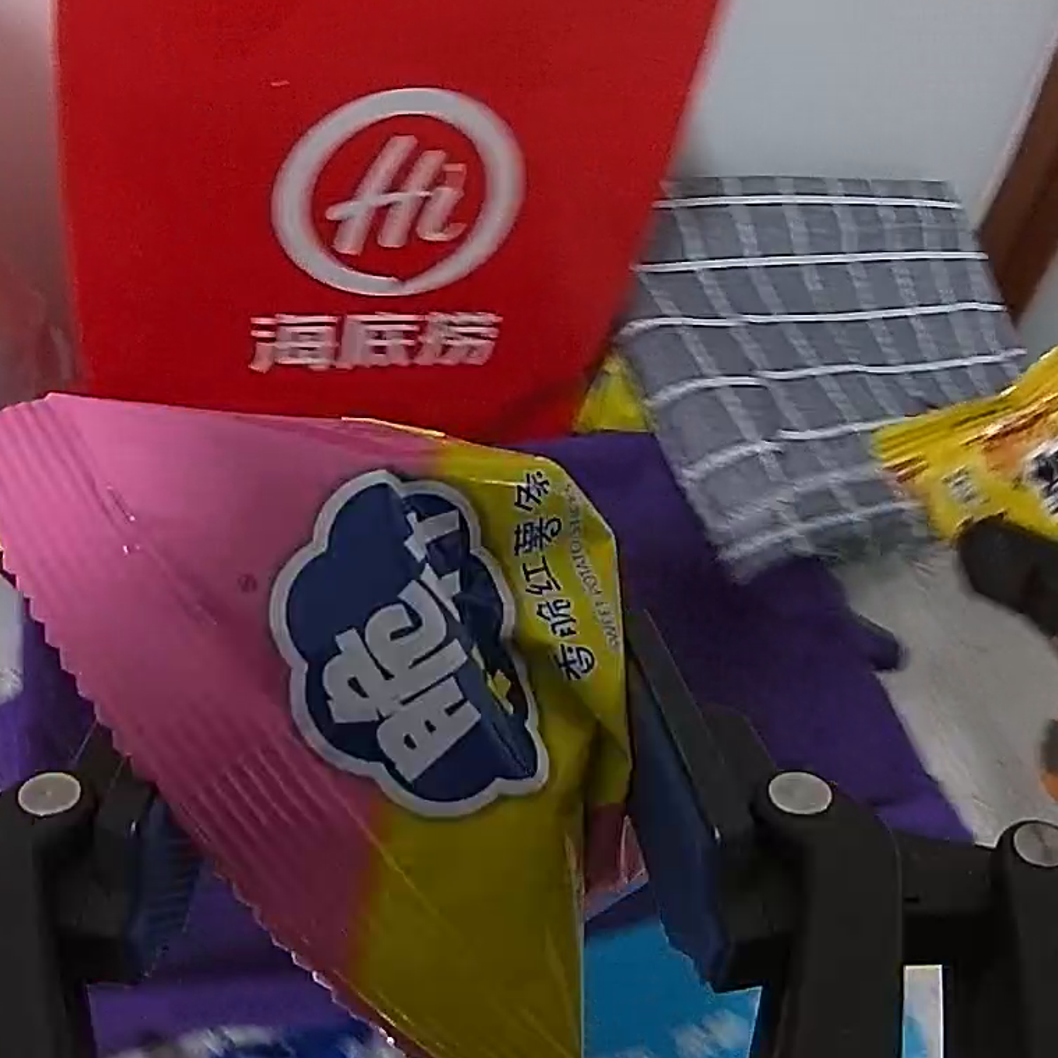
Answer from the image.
<question>Would rotating the camera to the right push the red paper bag at 370,81 further from the centre of view?</question>
<answer>yes</answer>
<question>If you pull the red paper bag at 370,81 toward the centre of the photo, on which side of it are you, right or left?</question>
<answer>right</answer>
